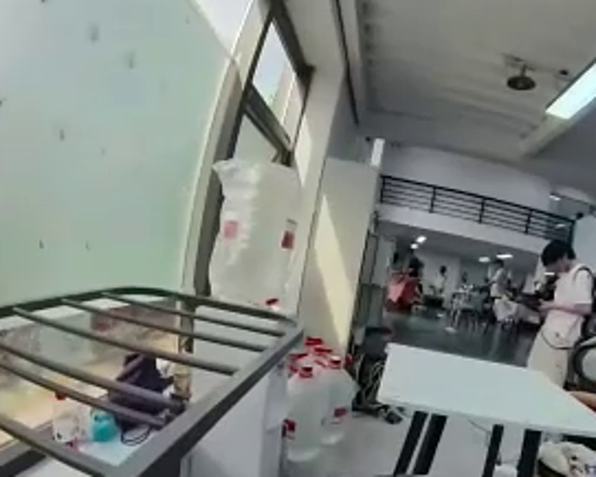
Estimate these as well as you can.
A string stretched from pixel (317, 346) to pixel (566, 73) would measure 8.8 ft.
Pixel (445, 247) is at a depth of 13.7 ft.
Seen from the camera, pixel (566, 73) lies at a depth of 6.2 ft.
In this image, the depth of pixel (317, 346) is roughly 6.8 ft.
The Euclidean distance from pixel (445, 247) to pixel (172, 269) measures 11.9 ft.
